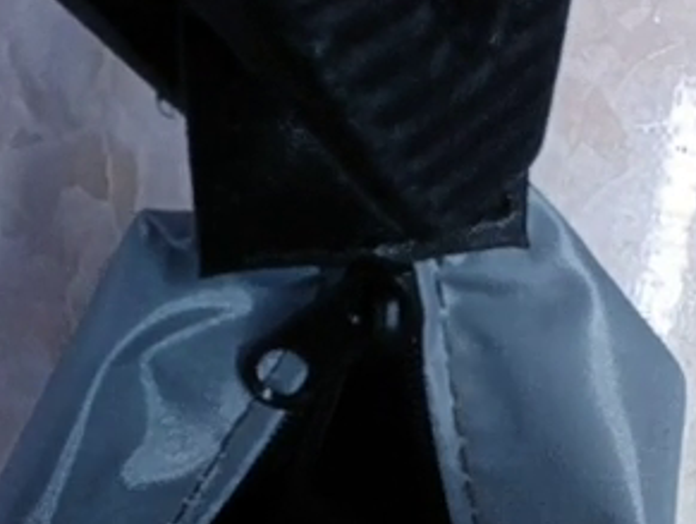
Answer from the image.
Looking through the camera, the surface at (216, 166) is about seven centimetres away.
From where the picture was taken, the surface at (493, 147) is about seven centimetres away.
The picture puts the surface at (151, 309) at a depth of eight centimetres.
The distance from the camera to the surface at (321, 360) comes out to eight centimetres.
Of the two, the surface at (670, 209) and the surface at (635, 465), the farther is the surface at (670, 209).
